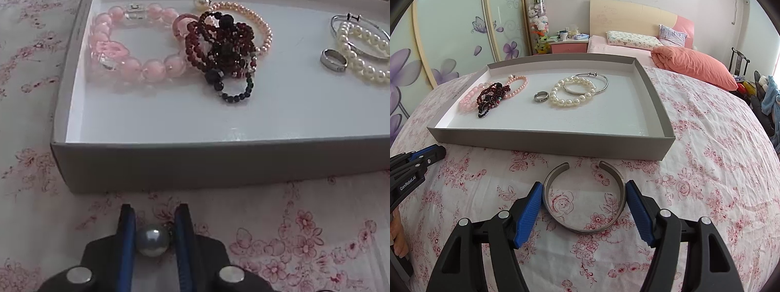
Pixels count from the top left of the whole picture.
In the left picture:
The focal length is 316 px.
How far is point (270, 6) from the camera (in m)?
0.252
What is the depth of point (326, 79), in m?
0.191
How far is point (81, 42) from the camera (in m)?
0.169
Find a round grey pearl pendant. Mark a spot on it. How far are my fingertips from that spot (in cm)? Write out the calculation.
Where the fingertips would meet: at (154, 222), depth ≈ 13.1 cm
Round grey pearl pendant: at (152, 241), depth ≈ 11.9 cm
Ahead = object depth - fingertip depth = 11.9 - 13.1 = -1.2 cm
Right of the fingertips ≈ -0.1 cm
Down from the fingertips ≈ 0.5 cm
Straight-line distance = √(ahead² + right² + down²) = √((-1.2)² + (-0.1)² + 0.5²) = 1.3 cm
